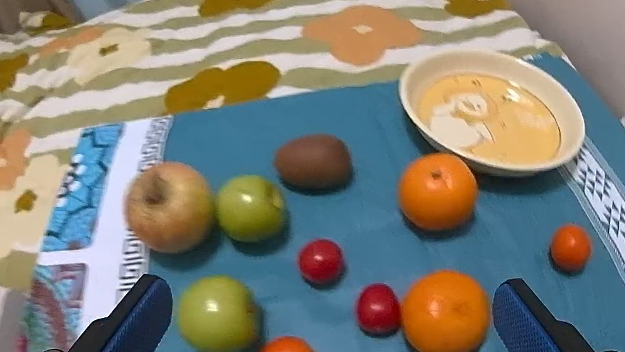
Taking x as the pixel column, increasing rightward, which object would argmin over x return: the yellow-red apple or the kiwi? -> the yellow-red apple
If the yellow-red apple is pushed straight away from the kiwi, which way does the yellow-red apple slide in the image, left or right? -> left
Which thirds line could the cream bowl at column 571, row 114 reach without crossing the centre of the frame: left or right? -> right
